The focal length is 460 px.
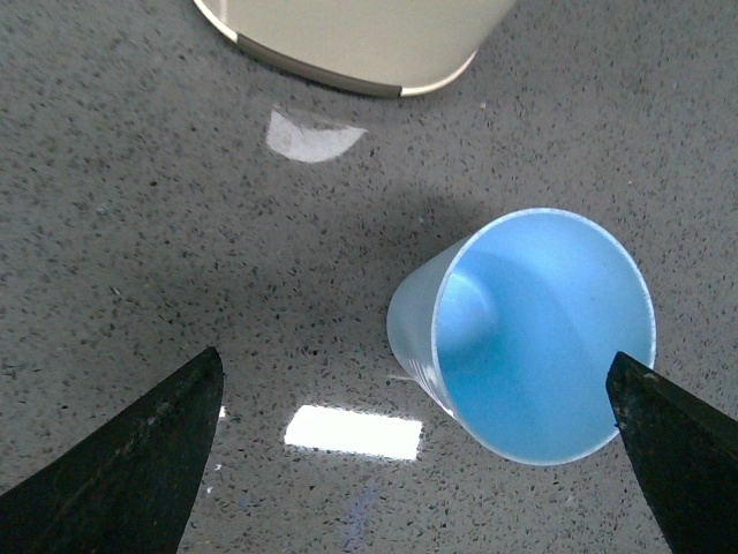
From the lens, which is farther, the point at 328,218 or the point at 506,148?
the point at 506,148

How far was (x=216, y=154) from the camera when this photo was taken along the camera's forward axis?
0.195 meters

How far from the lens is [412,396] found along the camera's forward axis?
21.1cm

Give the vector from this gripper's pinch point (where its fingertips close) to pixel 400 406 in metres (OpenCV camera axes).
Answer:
(0.004, 0.037, 0.107)

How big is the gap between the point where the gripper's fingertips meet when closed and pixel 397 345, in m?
0.086

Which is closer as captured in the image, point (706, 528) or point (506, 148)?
point (706, 528)

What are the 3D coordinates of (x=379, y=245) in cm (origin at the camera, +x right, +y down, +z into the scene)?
(0.5, -1.8, 21.1)

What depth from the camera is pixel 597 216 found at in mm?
243

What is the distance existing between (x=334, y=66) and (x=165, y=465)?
16.1 centimetres

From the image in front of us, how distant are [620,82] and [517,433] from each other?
0.213 metres

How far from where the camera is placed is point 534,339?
0.191m

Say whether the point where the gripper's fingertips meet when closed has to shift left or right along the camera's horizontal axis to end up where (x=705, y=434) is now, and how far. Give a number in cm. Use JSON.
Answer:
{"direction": "right", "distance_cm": 4.5}

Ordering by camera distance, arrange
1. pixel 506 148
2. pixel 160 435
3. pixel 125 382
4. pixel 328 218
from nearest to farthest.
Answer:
1. pixel 160 435
2. pixel 125 382
3. pixel 328 218
4. pixel 506 148

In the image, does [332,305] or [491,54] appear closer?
[332,305]

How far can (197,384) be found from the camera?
0.087m

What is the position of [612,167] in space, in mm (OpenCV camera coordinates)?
(133, -63, 248)

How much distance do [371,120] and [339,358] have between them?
110 millimetres

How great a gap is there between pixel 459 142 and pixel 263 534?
198 millimetres

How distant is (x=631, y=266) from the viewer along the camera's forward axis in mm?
147

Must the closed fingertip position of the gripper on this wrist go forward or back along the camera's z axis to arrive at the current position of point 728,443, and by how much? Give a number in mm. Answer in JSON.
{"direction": "back", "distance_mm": 30}

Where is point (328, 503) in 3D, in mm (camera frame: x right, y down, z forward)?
(-17, 95, 198)

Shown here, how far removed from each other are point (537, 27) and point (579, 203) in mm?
97

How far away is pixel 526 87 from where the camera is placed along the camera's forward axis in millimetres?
238

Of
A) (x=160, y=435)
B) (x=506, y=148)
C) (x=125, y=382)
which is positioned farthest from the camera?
(x=506, y=148)

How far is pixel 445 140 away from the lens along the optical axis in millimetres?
223

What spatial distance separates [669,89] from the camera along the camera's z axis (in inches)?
10.35
